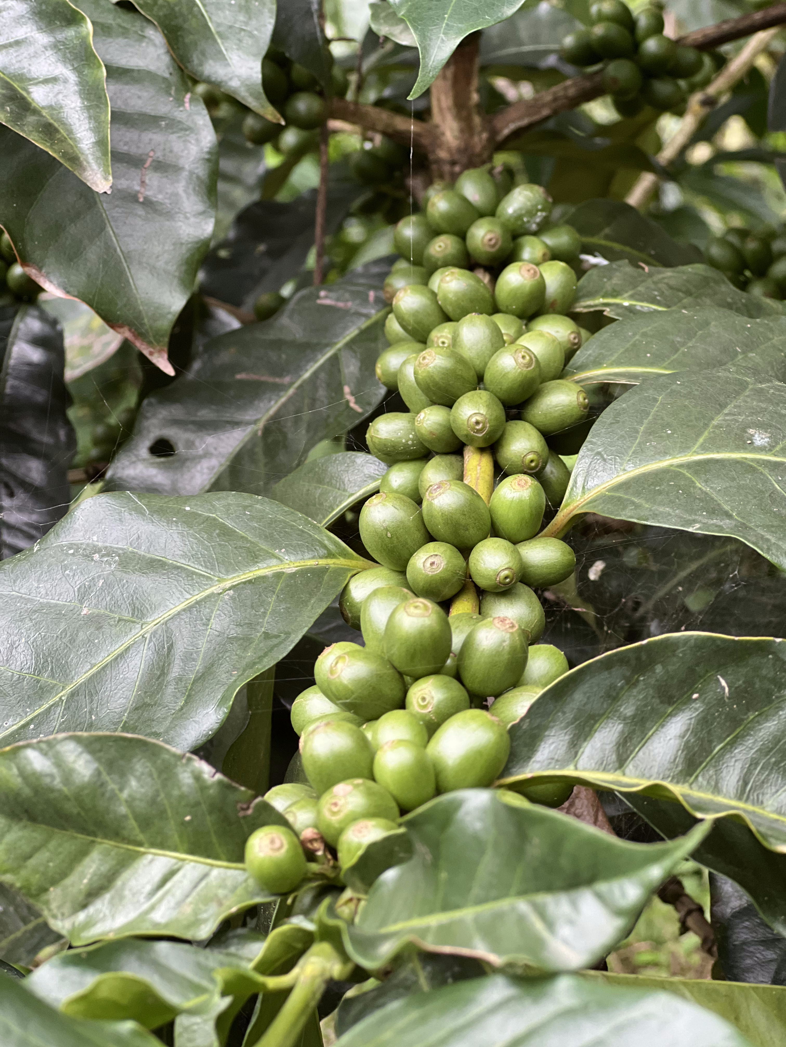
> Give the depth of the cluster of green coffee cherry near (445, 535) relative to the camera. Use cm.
24.3cm
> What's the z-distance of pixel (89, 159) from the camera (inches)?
10.2in
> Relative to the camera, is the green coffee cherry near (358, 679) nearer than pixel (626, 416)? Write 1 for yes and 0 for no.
1
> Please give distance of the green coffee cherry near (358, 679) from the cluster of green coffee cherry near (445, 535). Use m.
0.040m
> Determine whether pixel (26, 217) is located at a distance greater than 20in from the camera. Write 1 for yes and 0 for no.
0
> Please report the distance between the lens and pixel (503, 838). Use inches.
6.9in
